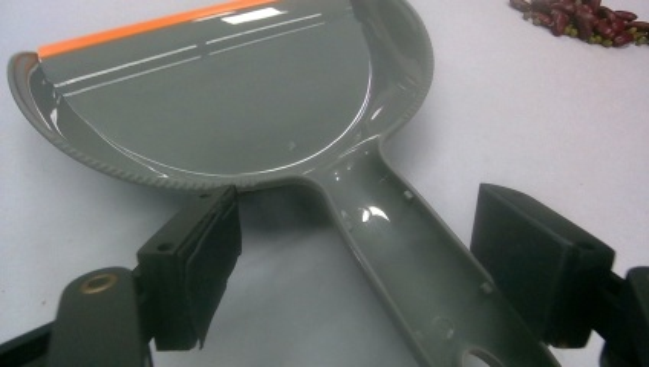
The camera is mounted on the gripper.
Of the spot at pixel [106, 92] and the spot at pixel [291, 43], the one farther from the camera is the spot at pixel [291, 43].
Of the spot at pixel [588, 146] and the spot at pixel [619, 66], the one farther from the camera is the spot at pixel [619, 66].
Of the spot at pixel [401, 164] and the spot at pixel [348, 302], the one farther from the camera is the spot at pixel [401, 164].
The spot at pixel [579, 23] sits 218 mm from the camera.
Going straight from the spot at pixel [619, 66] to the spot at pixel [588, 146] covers 81 mm.
